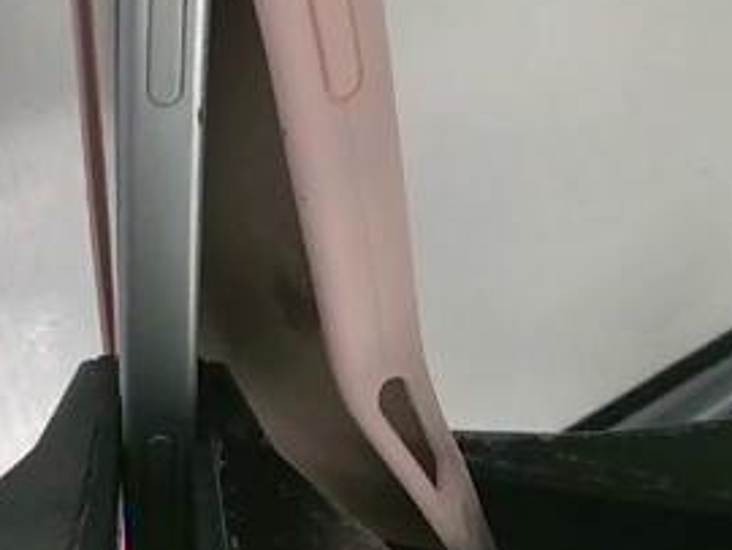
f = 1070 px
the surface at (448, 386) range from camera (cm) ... 32.2
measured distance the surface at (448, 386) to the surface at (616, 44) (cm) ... 10.6
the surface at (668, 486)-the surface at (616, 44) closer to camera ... surface at (668, 486)
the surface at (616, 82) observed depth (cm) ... 31.1
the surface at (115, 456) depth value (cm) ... 10.6
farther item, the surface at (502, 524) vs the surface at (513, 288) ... surface at (513, 288)
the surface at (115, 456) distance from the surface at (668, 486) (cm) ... 6.7
